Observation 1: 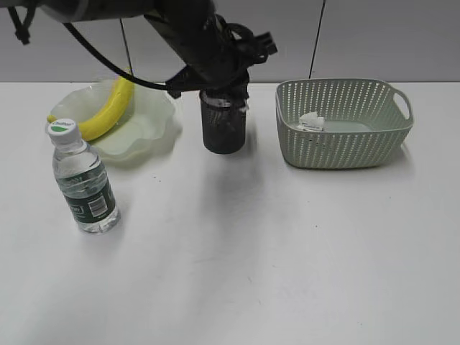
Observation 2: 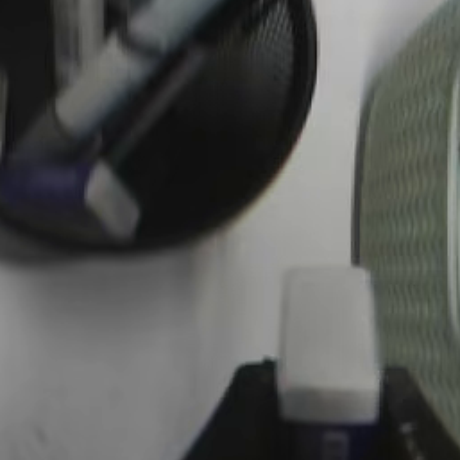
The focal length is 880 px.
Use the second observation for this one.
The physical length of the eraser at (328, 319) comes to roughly 20 mm.
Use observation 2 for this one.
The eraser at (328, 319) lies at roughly 106 mm from the camera.
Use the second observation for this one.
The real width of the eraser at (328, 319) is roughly 12 mm.
